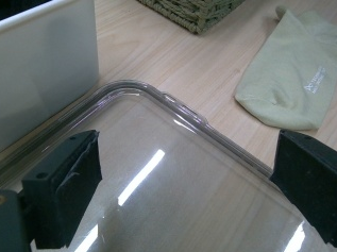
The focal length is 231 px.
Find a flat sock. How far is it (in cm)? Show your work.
Position in the image: (300, 68)
Endpoints: (259, 51), (334, 92)
Size in pixels = √((334 - 259)² + (92 - 51)²) = 85 px
True size ≈ 7.7 cm
Depth = focal length · true size / size in pixels = 231 · 7.7 / 85 = 20.9 cm
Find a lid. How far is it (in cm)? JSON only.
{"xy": [173, 104], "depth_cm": 17.5}
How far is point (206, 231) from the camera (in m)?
0.13
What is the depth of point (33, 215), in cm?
6.3
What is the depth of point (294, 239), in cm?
13.5
